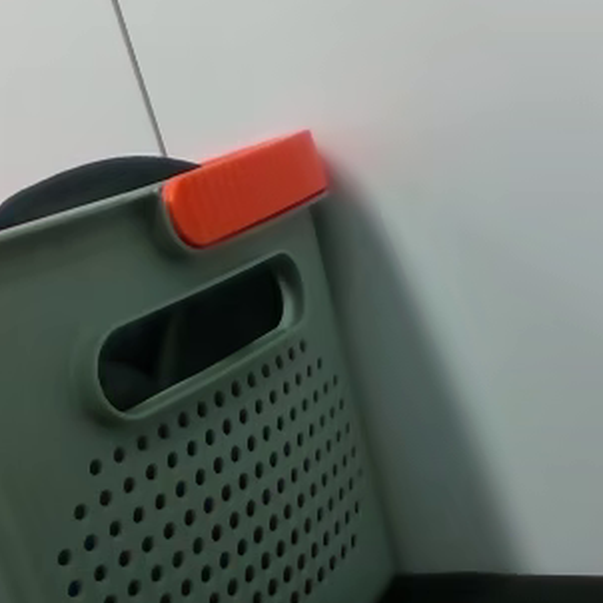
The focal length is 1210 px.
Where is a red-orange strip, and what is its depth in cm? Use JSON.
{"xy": [256, 182], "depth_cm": 43.8}
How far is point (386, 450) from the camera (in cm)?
54.6
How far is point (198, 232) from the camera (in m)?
0.404
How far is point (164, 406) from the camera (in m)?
0.402
